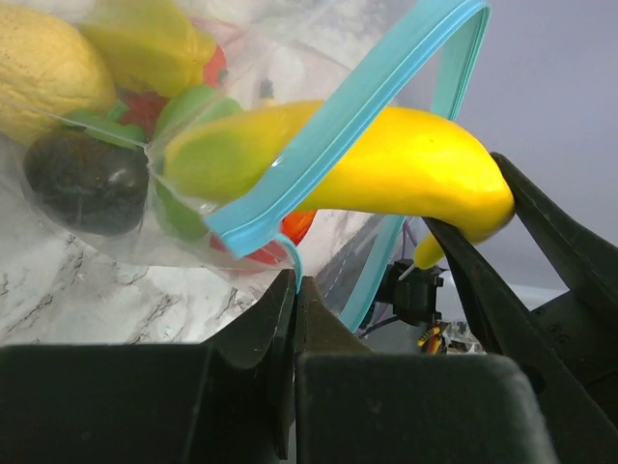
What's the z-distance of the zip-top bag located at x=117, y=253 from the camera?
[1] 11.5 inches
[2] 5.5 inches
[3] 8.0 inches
1
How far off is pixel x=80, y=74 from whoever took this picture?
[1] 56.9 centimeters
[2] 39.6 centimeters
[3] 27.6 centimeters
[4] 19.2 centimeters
4
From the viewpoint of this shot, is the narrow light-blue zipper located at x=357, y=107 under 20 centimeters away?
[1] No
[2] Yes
2
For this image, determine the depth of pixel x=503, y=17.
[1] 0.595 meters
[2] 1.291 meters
1
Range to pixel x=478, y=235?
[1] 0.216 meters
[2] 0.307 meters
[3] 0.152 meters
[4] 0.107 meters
3
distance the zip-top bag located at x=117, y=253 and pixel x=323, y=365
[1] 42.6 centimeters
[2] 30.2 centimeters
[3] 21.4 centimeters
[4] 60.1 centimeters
2
